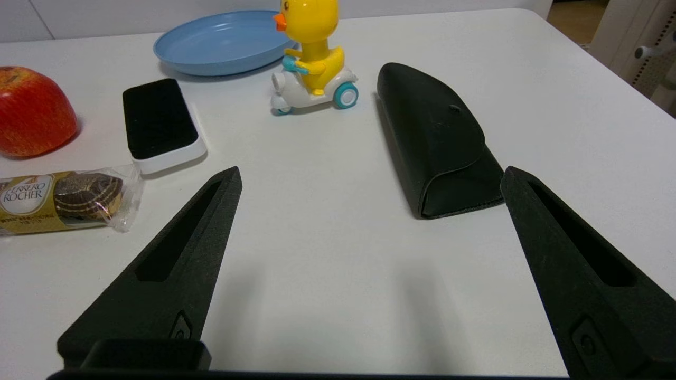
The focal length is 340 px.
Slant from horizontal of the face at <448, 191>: 80 deg
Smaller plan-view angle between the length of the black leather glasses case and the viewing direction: 3 deg
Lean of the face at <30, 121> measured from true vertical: 2 deg
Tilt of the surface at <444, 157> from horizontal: 3 deg
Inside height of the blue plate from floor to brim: 2.2 cm
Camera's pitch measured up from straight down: 46 deg
